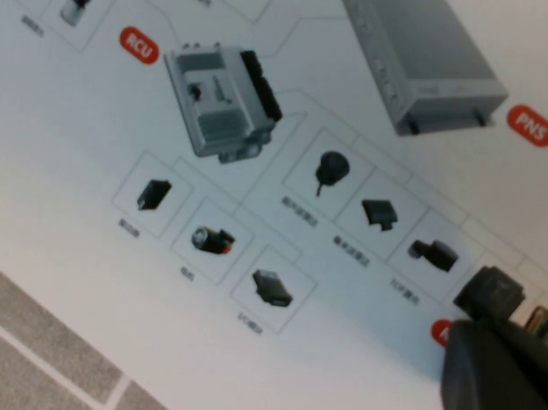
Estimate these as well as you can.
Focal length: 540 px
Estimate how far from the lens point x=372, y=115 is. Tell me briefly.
Somewhere near 124 mm.
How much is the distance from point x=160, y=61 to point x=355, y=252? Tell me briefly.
About 66 mm apart.
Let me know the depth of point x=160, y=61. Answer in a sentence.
It's roughly 132 mm from the lens.
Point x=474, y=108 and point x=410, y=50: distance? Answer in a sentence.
That's roughly 19 mm.
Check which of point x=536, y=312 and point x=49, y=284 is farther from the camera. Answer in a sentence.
Point x=49, y=284 is further away.
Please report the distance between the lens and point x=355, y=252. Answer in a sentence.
I'd say 126 mm.
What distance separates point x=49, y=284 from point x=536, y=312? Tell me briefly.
~118 mm
